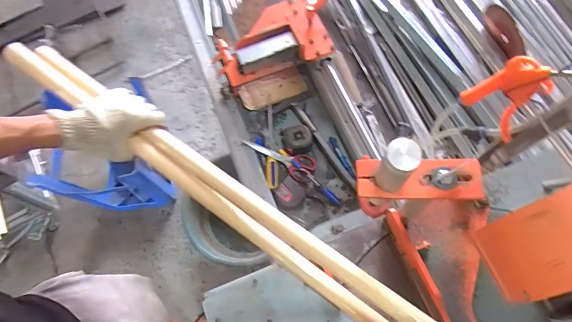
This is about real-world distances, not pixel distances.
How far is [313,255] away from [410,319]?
14.8cm

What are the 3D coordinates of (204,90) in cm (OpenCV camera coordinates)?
(-36.5, -31.5, 166.3)

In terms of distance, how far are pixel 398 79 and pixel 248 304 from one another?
1.271 m

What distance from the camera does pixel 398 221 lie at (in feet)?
2.019

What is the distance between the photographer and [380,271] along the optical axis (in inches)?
25.29

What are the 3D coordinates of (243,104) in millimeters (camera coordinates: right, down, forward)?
(-103, -136, 893)

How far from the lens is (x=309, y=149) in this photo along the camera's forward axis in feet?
2.734

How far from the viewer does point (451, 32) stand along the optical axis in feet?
5.402

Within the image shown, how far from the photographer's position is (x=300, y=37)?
92.0 cm

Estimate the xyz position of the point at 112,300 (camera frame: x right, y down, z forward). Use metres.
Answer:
(-0.310, 0.250, 0.668)

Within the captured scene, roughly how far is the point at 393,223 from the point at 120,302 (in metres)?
0.511

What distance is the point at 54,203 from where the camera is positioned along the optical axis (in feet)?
4.534

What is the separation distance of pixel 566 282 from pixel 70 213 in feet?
5.221

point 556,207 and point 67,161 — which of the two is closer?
point 556,207

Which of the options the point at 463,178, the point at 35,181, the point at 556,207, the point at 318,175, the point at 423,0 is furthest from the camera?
the point at 423,0

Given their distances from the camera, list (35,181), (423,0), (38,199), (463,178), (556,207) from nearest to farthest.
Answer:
(556,207) < (463,178) < (35,181) < (38,199) < (423,0)

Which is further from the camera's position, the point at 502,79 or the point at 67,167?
the point at 67,167

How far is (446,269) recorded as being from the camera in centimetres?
61.7

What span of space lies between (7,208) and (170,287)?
24.58 inches

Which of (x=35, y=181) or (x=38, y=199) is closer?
(x=35, y=181)

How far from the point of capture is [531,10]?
1.600m

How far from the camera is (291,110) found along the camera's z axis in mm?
893

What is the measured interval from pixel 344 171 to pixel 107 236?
3.573ft
